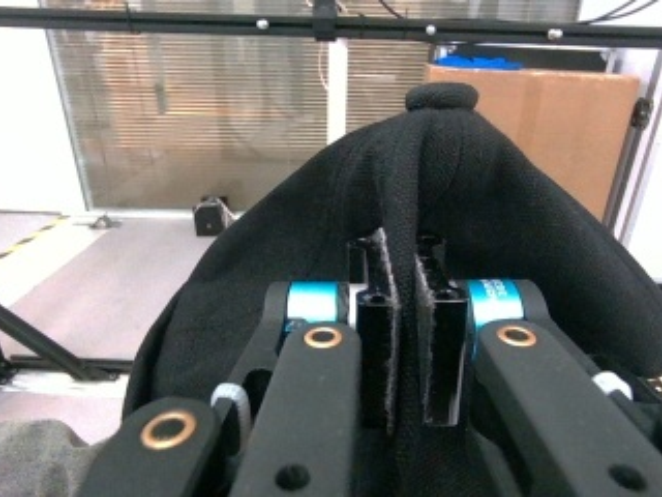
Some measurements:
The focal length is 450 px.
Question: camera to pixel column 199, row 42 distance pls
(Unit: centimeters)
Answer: ~228 cm

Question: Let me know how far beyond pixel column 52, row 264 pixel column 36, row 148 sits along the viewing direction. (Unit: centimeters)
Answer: ~39 cm

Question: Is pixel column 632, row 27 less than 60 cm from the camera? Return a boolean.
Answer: False

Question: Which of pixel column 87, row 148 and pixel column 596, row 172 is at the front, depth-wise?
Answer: Pixel column 596, row 172

